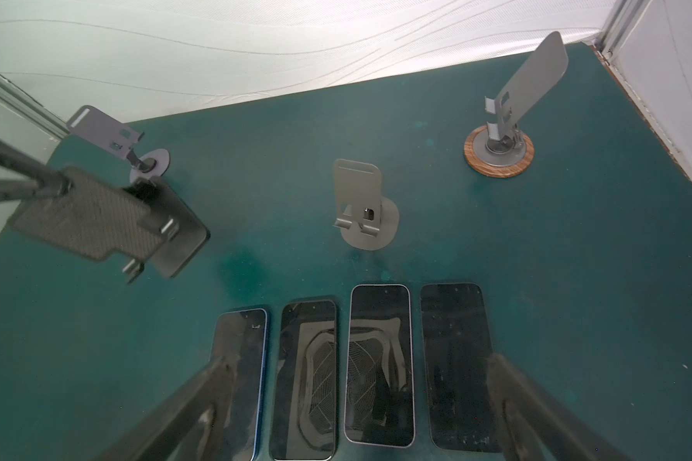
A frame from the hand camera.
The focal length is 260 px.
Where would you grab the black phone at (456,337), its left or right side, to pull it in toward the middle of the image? left
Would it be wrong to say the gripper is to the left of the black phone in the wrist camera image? no
